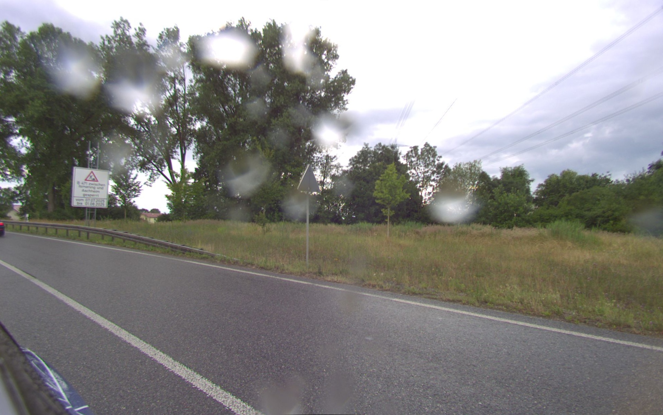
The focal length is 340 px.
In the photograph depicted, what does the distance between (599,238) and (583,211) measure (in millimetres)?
13155

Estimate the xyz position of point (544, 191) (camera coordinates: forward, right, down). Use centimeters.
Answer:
(4275, 2699, -181)

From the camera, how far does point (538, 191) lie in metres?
45.3

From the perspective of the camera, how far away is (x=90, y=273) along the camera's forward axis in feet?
28.0

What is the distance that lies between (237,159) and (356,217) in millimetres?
23852

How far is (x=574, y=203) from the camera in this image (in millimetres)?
30287

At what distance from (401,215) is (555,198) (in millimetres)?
16809

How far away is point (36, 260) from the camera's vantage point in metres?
11.0

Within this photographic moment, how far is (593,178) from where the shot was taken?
3596 cm

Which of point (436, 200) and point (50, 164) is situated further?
point (50, 164)

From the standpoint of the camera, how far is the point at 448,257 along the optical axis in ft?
44.5

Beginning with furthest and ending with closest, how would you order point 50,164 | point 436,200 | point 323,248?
1. point 50,164
2. point 436,200
3. point 323,248

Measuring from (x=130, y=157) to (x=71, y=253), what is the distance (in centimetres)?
5518

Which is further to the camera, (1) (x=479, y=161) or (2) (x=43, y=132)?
(2) (x=43, y=132)

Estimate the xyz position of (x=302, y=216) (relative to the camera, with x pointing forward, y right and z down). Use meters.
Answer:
(43.05, -2.96, 1.24)

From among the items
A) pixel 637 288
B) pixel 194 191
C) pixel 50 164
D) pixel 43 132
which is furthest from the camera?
pixel 50 164

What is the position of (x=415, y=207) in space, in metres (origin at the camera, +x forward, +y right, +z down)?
(39.52, 10.19, 0.15)

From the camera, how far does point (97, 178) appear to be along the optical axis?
23.3 meters

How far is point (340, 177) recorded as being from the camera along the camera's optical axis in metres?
45.8

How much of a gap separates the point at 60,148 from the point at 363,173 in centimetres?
4510

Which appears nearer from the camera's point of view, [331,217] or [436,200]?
[436,200]

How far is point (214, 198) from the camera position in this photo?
169 feet

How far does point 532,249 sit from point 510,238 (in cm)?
360
